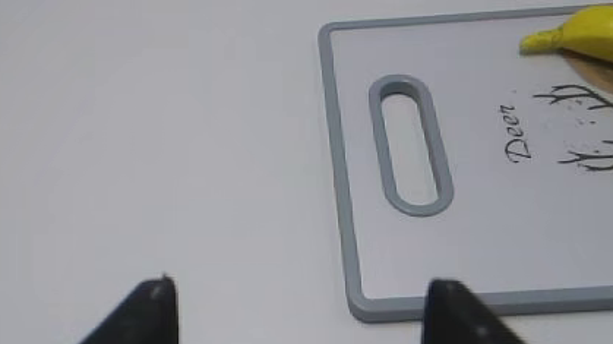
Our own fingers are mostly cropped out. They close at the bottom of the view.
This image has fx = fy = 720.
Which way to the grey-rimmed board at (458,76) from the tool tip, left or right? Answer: Right.
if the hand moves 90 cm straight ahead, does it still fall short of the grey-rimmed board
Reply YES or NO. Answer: NO.
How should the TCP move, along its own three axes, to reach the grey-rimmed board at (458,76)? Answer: 11.1 cm right / 5.3 cm down / 36.5 cm forward.
